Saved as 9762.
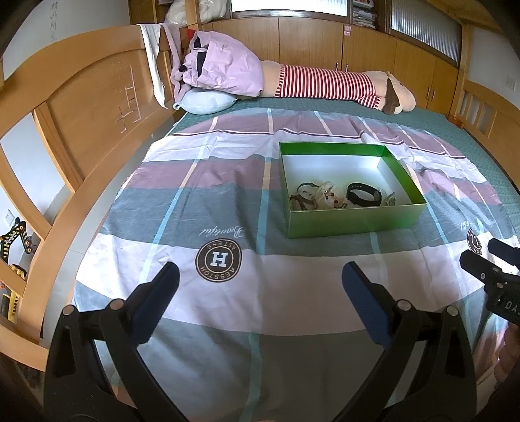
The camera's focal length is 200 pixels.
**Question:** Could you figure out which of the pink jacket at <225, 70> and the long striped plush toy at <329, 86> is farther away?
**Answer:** The long striped plush toy.

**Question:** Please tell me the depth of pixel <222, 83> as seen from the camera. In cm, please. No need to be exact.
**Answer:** 64 cm.

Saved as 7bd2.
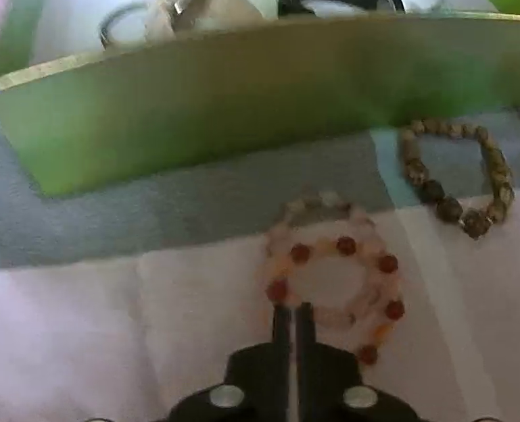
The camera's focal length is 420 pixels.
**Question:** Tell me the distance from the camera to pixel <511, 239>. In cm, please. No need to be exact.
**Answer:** 17 cm.

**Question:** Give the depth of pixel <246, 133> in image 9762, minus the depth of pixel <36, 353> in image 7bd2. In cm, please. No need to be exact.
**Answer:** 47 cm.

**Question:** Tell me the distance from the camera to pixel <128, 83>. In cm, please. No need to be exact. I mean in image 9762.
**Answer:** 44 cm.

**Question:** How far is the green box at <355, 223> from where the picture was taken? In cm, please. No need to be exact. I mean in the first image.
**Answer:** 31 cm.

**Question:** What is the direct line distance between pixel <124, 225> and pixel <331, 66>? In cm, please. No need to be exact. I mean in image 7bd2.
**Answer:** 11 cm.

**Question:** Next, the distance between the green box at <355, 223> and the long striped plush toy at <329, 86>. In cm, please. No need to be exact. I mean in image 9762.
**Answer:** 84 cm.

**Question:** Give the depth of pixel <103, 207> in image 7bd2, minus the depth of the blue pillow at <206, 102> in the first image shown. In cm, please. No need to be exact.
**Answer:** -54 cm.

